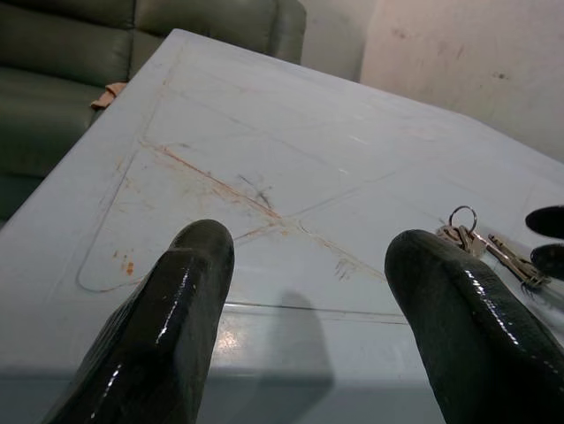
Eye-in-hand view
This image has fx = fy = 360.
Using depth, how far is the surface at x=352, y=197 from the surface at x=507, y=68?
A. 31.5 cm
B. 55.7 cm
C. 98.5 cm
C
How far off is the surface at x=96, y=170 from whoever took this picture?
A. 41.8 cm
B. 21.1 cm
B
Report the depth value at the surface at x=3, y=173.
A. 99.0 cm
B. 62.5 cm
A
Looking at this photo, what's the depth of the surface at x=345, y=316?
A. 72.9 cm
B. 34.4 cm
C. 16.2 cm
C
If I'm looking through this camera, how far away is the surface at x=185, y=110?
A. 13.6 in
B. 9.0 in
A
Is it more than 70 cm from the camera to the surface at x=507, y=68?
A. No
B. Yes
B
